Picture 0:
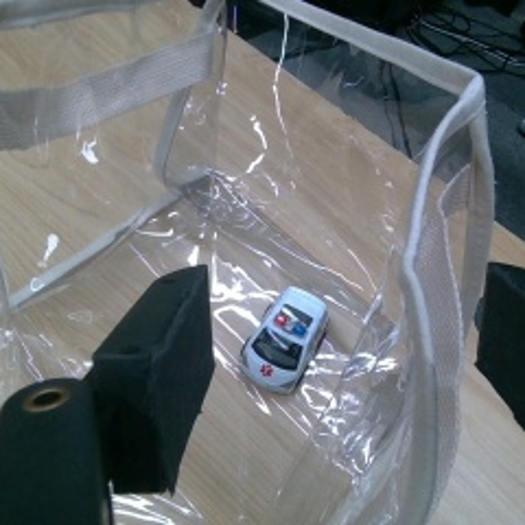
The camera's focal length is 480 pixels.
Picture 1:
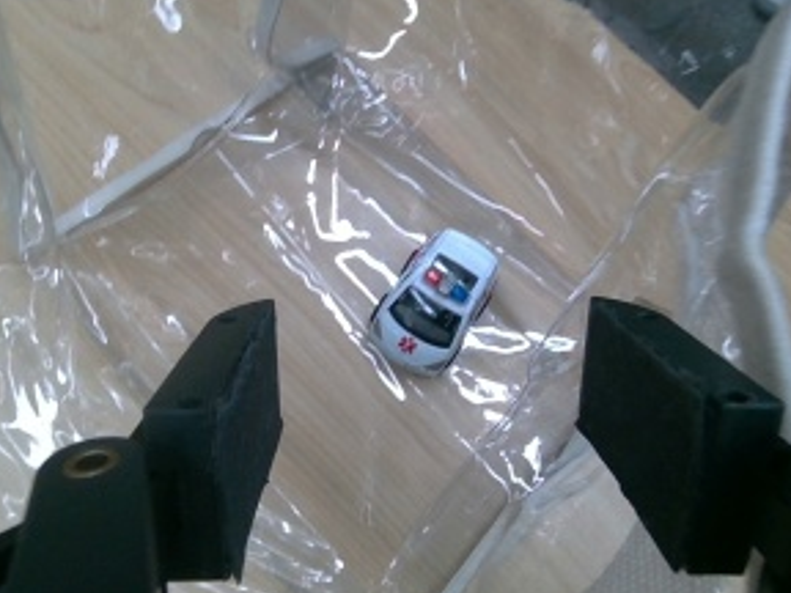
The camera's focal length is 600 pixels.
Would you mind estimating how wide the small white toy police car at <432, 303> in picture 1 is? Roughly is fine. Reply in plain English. Just about 4 centimetres.
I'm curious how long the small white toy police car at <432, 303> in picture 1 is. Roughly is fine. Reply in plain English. around 6 centimetres
